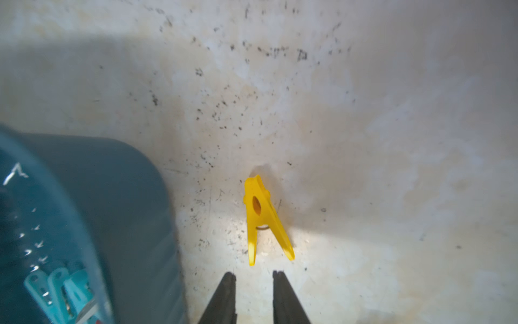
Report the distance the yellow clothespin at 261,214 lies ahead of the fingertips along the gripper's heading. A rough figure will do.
About 2 centimeters, forward only.
